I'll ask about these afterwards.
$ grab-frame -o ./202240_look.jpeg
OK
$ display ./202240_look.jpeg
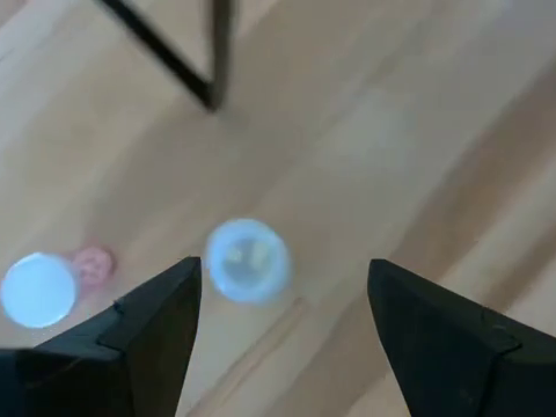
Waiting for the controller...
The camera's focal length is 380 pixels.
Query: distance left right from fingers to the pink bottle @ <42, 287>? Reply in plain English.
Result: 89 mm to the left, roughly.
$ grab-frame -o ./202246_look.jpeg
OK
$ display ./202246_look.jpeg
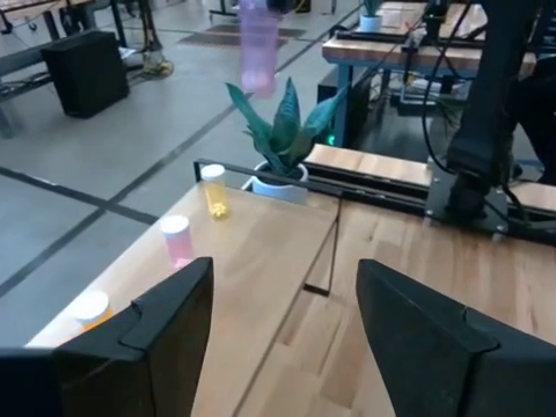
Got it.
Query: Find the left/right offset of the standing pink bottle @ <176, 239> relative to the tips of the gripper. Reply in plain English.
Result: Probably 89 mm to the left.
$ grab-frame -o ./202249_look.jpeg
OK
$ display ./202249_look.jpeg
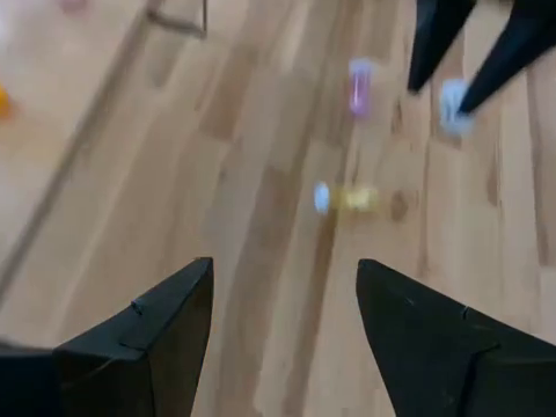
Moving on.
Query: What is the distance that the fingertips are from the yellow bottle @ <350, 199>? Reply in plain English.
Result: About 313 mm straight-line.
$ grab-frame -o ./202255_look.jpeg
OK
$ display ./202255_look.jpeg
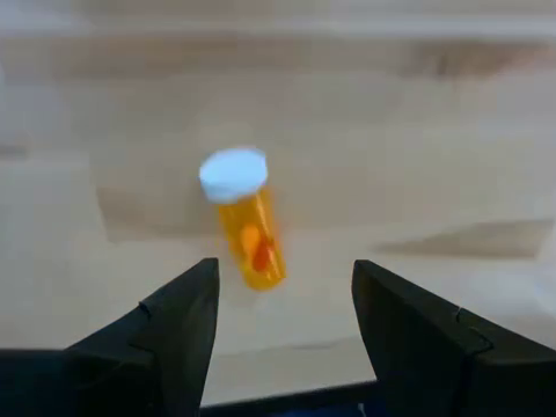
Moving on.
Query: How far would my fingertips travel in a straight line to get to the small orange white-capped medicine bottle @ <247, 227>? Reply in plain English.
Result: 69 mm in a straight line.
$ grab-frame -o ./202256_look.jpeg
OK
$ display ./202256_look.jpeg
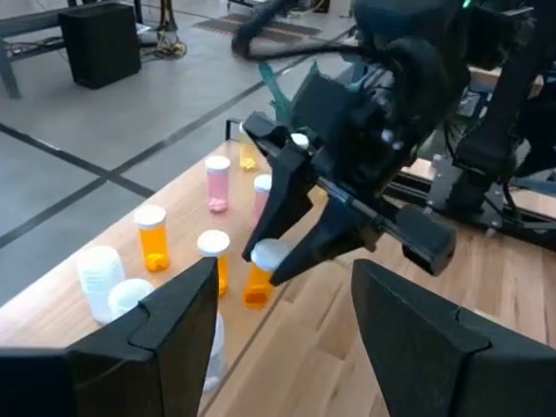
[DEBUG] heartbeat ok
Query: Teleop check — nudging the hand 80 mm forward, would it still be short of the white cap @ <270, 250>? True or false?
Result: True.
